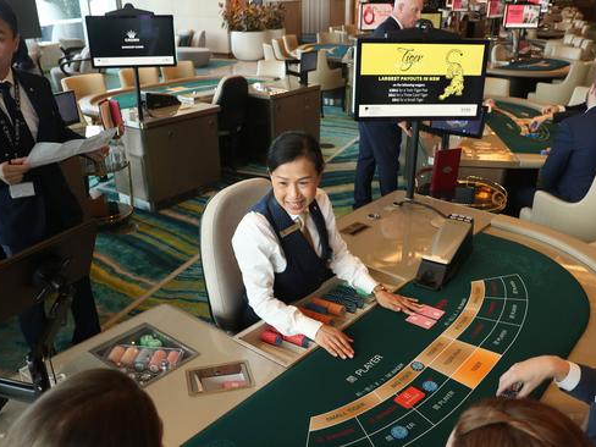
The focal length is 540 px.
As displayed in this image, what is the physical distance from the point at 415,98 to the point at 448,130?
1.42 ft

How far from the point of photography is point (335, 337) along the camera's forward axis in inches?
51.9

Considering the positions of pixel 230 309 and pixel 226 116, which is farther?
pixel 226 116

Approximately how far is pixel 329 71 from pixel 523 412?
6749mm

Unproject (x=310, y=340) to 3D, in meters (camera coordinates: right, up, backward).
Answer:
(0.03, -0.30, -1.39)

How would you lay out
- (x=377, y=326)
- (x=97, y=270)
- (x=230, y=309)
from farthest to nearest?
(x=97, y=270) → (x=230, y=309) → (x=377, y=326)

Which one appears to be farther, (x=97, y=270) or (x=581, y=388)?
(x=97, y=270)

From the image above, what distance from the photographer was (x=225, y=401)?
1163 millimetres

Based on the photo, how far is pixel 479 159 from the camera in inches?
116

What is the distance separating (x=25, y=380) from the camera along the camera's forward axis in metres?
1.26

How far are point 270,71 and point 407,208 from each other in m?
4.57

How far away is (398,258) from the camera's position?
5.91 feet

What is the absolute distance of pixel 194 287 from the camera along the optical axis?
3158mm

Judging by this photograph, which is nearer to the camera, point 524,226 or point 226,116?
point 524,226

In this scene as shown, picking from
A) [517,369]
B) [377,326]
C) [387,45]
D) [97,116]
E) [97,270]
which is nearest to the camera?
[517,369]

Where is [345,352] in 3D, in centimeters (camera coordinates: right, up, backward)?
(11, -31, -130)

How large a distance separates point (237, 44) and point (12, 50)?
35.3 feet

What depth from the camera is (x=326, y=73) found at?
695 cm

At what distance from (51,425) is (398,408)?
0.74m

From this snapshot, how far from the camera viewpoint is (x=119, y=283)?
127 inches

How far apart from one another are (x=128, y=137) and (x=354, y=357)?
326cm

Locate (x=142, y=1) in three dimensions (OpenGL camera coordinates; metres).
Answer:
(-3.71, 5.29, -12.99)

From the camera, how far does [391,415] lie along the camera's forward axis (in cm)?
110
